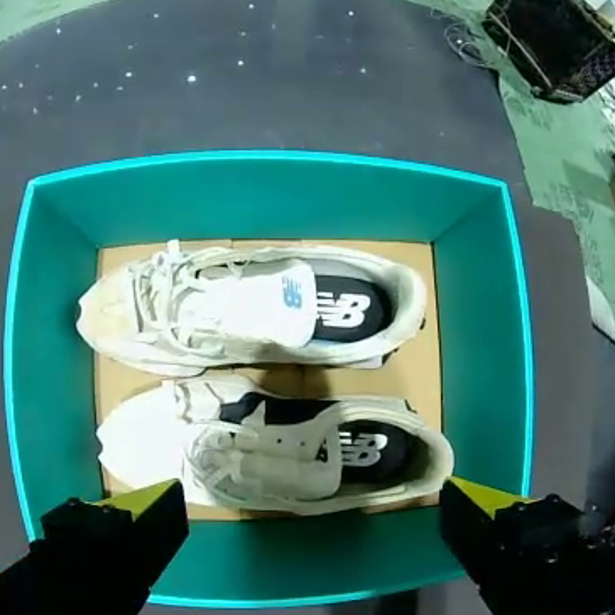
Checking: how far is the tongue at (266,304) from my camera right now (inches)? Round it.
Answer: 10 inches
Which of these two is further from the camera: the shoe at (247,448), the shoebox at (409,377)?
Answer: The shoebox
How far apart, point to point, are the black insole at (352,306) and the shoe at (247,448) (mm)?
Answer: 142 millimetres
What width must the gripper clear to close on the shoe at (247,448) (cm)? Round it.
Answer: 8 centimetres
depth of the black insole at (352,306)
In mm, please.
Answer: 295 millimetres
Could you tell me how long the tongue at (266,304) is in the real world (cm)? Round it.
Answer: 8 centimetres
